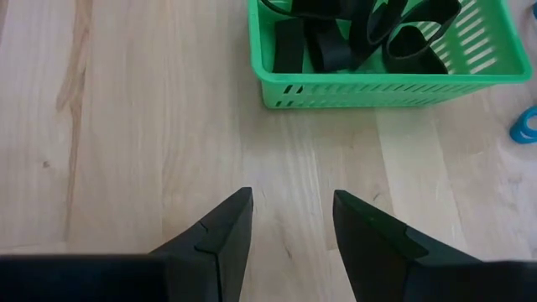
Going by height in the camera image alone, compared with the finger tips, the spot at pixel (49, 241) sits lower.
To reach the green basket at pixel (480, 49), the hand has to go right.
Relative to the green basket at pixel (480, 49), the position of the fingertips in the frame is lower.
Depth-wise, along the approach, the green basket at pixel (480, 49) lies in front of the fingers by 8.2 cm.
